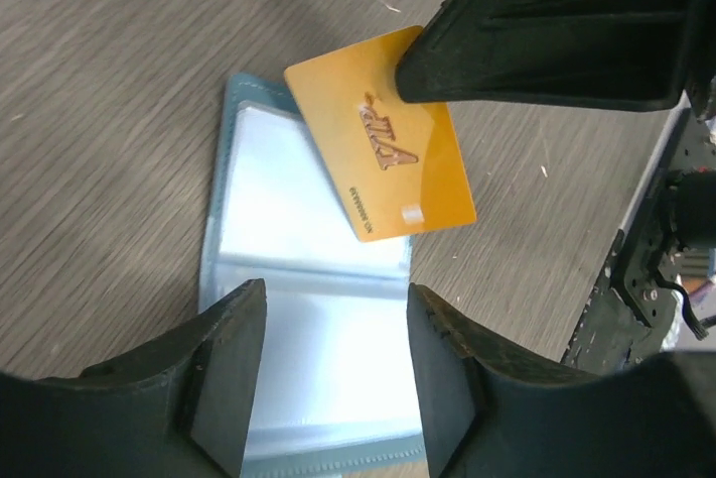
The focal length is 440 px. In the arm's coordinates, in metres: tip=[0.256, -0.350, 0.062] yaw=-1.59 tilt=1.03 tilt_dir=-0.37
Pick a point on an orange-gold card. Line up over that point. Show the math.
Orange-gold card: at (385, 139)
Where the gripper would land: (287, 286)
Error right in the picture ≈ 0.025 m
Error up in the picture ≈ 0.057 m
Picture right, in the arm's axes = (cos(yaw), sin(yaw)) = (cos(-1.59), sin(-1.59)) = (-0.019, -1.000)
Picture up, in the arm's axes = (-sin(yaw), cos(yaw)) = (1.000, -0.019)
Move = error right × picture right + error up × picture up = 0.025 × (-0.019, -1.000) + 0.057 × (1.000, -0.019) = (0.057, -0.026) m
Goal = tip + move = (0.256, -0.350) + (0.057, -0.026) = (0.313, -0.376) m
Distance to move = √(0.057² + (-0.026)²) = 0.063 m
Lined up already (within 0.02 m)? 0.063 ≥ 0.02, so no
